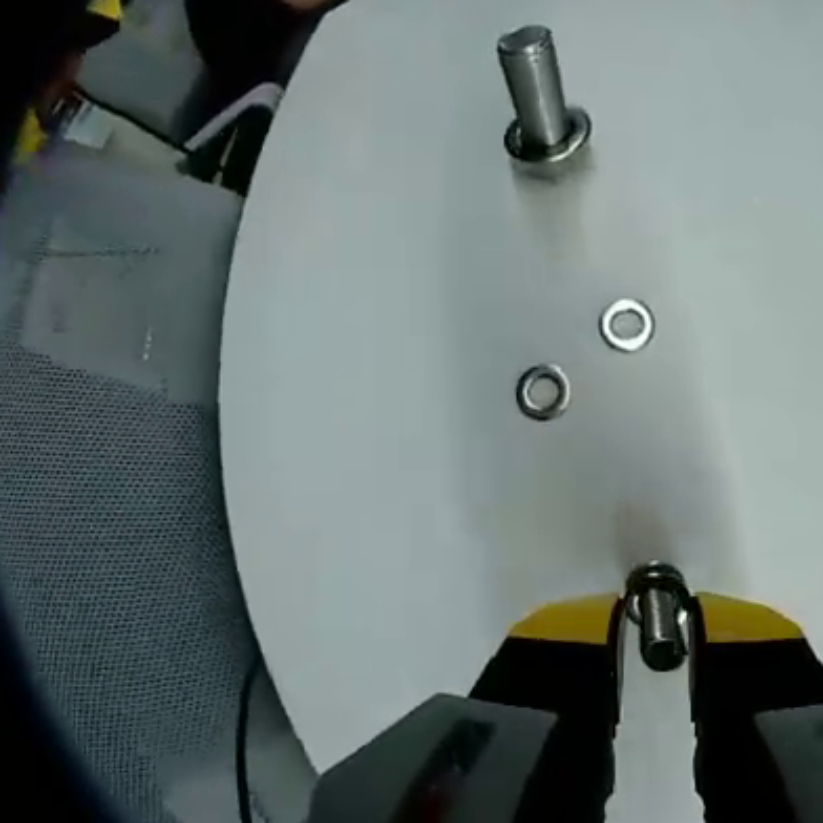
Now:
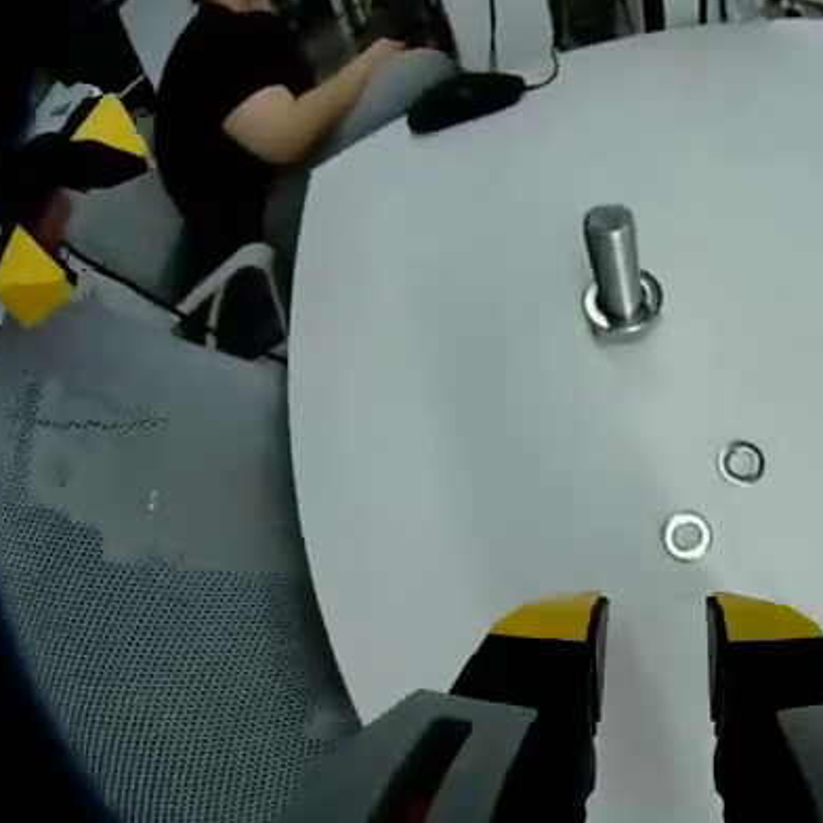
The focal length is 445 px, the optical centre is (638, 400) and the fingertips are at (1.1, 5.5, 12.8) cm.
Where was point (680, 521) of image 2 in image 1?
[541, 374]
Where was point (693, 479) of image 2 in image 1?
[568, 332]
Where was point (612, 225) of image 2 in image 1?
[524, 42]
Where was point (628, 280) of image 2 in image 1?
[548, 106]
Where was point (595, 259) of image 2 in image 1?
[510, 79]
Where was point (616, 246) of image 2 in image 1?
[531, 65]
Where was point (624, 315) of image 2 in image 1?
[543, 144]
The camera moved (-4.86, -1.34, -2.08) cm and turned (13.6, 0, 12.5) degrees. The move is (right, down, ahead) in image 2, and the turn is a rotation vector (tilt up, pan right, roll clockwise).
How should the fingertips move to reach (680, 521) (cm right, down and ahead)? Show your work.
In image 1: (541, 374)
Lens distortion: small
Without the rotation = (541, 374) rotated by (-13.6, 0, -12.5) degrees = (547, 502)
Parallax in x = 547 - 680 = -133 px
Pixels from centre = 547 - 638 = -91 px
Depth = (focal length × move right - pixels from centre × move ahead) / parallax = (445 × (-4.86) - (-91) × (-2.08)) / (-133) = (-2162.7 - 189.28) / (-133) = -2351.98 / (-133) = 17.7 cm
Right of the camera ≈ 1.7 cm
Down from the camera ≈ 5.0 cm
Offset = (right, down, depth) - fingertips = (1.7, 5.0, 17.7) - (1.1, 5.5, 12.8) = (0.6, -0.5, 4.9) cm
Is that point where the fingertips would close? no
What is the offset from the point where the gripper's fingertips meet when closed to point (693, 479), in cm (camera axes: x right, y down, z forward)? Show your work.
In image 1: (568, 332)
Lens distortion: small
Without the rotation = (568, 332) rotated by (-13.6, 0, -12.5) degrees = (567, 454)
Parallax in x = 567 - 693 = -126 px
Pixels from centre = 567 - 638 = -71 px
Depth = (focal length × move right - pixels from centre × move ahead) / parallax = (445 × (-4.86) - (-71) × (-2.08)) / (-126) = (-2162.7 - 147.68) / (-126) = -2310.38 / (-126) = 18.3 cm
Right of the camera = (x - centre x) × depth / focal length = (693 - 638) × 18.3 / 445 = 2.3 cm
Down from the camera = (y - centre y) × depth / focal length = (479 - 400) × 18.3 / 445 = 3.2 cm
Offset = (right, down, depth) - fingertips = (2.3, 3.2, 18.3) - (1.1, 5.5, 12.8) = (1.2, -2.3, 5.5) cm
Is that point where the fingertips would close? no
